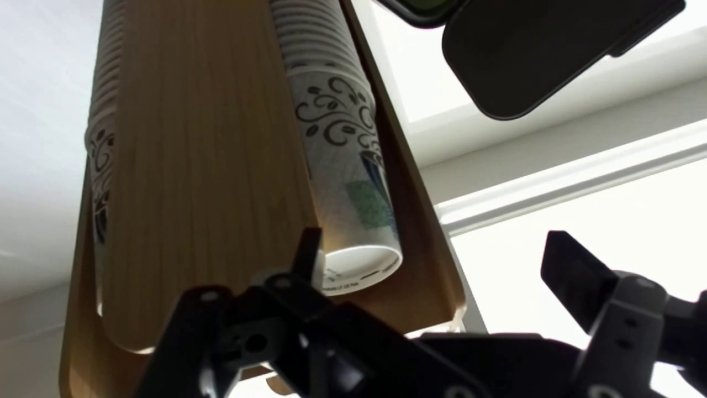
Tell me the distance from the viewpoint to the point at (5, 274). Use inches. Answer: around 35.8 inches
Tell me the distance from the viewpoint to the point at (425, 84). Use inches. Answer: around 29.6 inches
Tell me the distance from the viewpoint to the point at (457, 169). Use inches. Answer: around 38.8 inches
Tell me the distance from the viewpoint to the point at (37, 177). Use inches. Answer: around 27.1 inches
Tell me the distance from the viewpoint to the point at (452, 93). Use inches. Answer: around 31.0 inches
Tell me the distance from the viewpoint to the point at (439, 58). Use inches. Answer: around 27.7 inches
